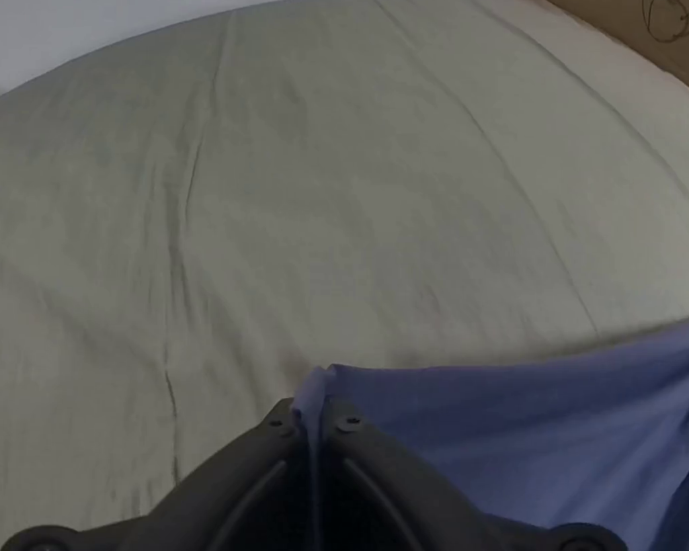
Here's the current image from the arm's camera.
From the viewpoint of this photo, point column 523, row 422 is seven inches away.
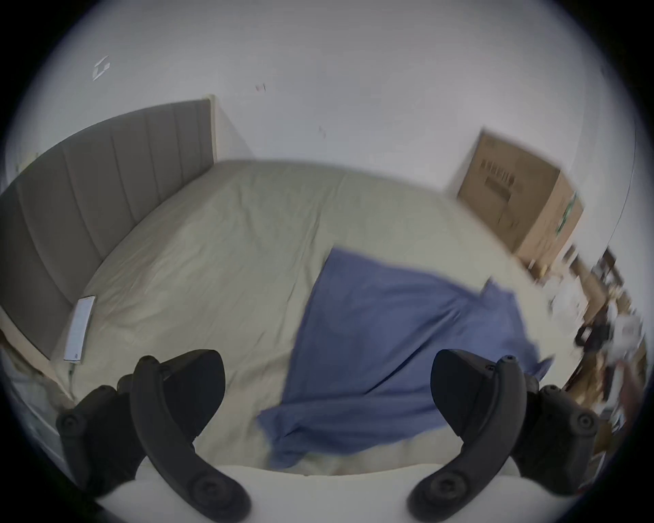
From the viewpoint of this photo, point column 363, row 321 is thirteen inches away.
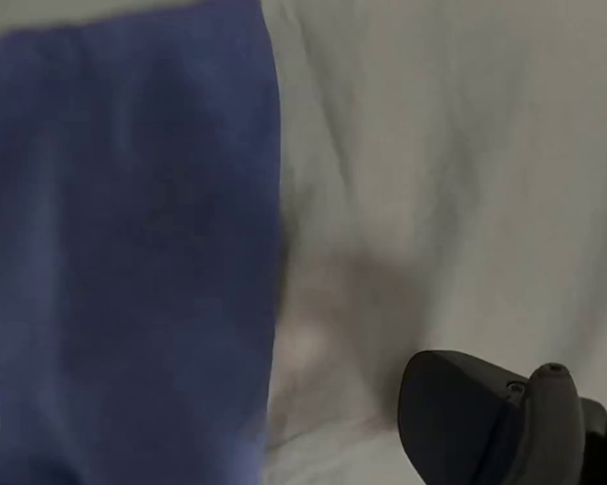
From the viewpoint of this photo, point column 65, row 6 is four inches away.
